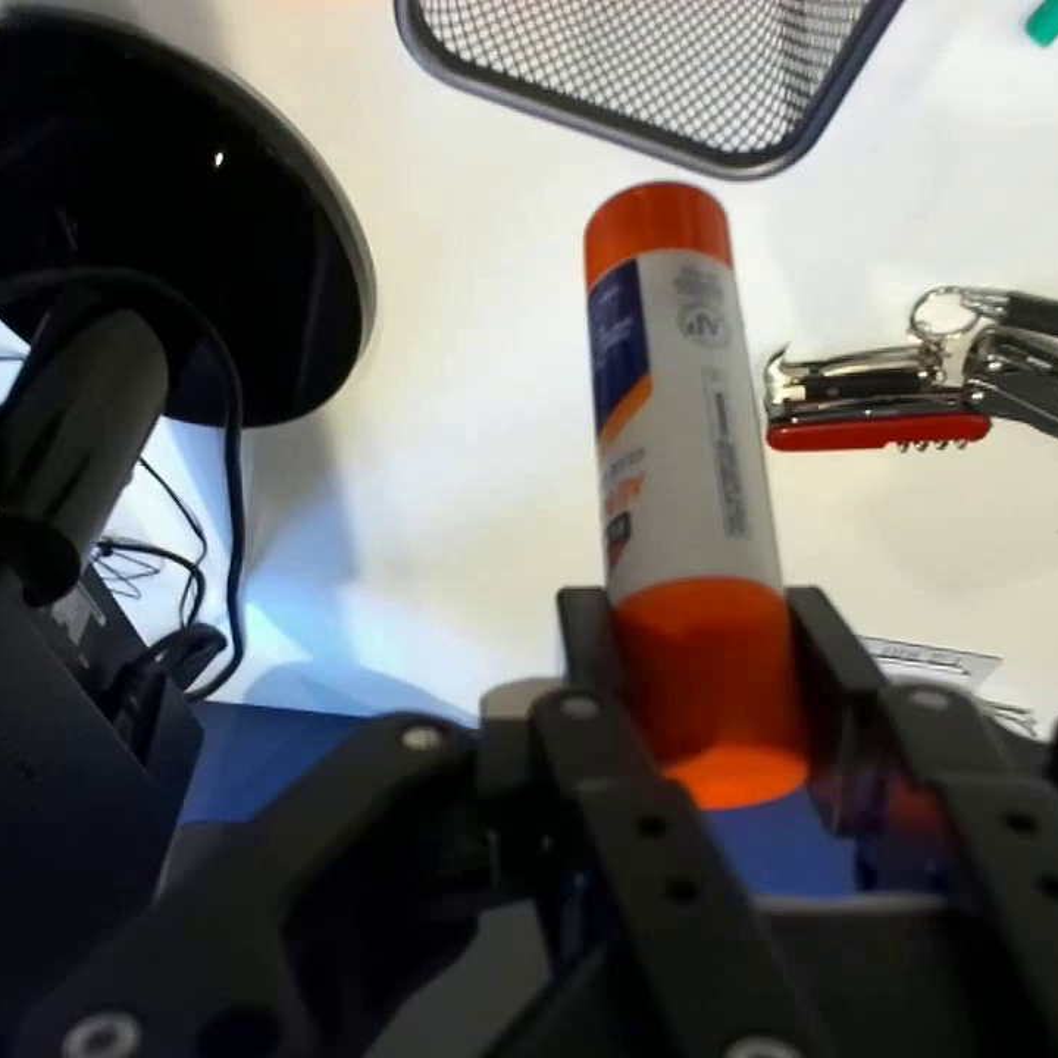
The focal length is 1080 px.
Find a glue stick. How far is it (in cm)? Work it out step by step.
Location: (688, 412)
Edge pixels: (601, 506), (769, 486)
Apparent span = sqrt((769 - 601)**2 + (506 - 486)**2) = 169 px
Physical span ~ 2.6 cm
Distance = focal length * physical span / apparent span = 1080 * 2.6 / 169 = 16.6 cm
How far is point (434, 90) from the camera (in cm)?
37.4
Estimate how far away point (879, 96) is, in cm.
34.4
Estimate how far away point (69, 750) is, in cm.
42.1
